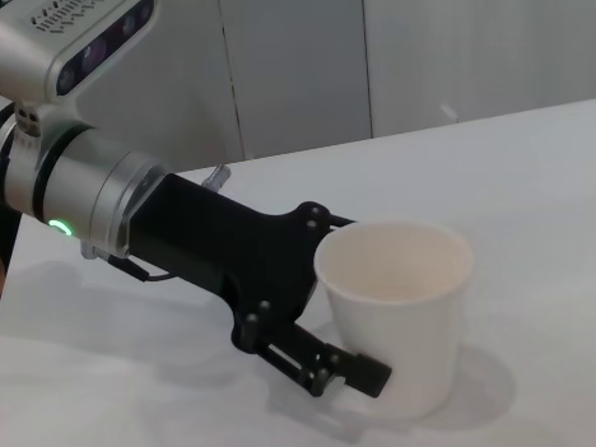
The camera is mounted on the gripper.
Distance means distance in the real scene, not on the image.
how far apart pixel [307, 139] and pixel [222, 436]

roughly 1.5 m

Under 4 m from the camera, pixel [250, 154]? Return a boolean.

true

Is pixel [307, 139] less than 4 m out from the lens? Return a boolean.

true

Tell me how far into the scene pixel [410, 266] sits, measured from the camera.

roughly 0.4 m

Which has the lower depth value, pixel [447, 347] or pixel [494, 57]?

pixel [447, 347]

